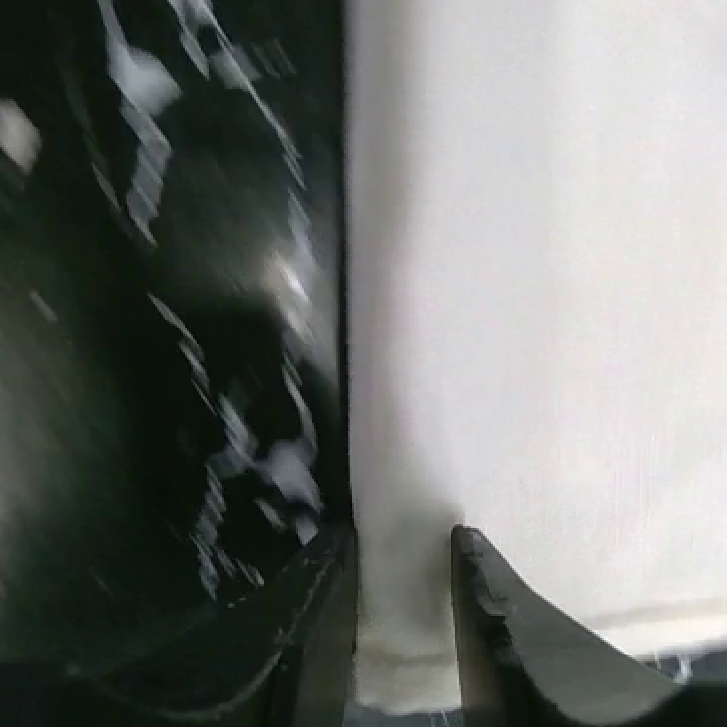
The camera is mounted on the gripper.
**Question:** Along the gripper's pointing direction, how far is the fingertip plane from the cloth located at [696, 221] (cm)?
**Answer:** 5.6

**Question:** left or right to line up w/ the cloth located at [696, 221]?
**Answer:** right

